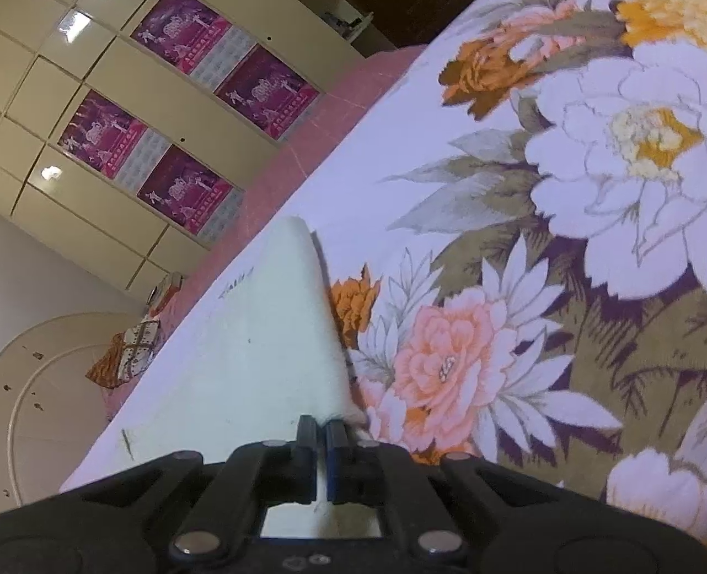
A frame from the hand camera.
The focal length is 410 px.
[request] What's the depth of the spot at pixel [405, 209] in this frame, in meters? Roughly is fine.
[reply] roughly 0.21 meters
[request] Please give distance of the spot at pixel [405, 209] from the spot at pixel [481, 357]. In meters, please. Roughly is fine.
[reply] roughly 0.11 meters
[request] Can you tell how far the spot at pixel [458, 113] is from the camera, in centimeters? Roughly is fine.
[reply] roughly 23 centimeters
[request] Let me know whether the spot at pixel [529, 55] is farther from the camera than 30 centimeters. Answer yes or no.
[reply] no
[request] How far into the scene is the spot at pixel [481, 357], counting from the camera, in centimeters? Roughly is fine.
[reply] roughly 13 centimeters
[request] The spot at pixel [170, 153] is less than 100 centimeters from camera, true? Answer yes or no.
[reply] no
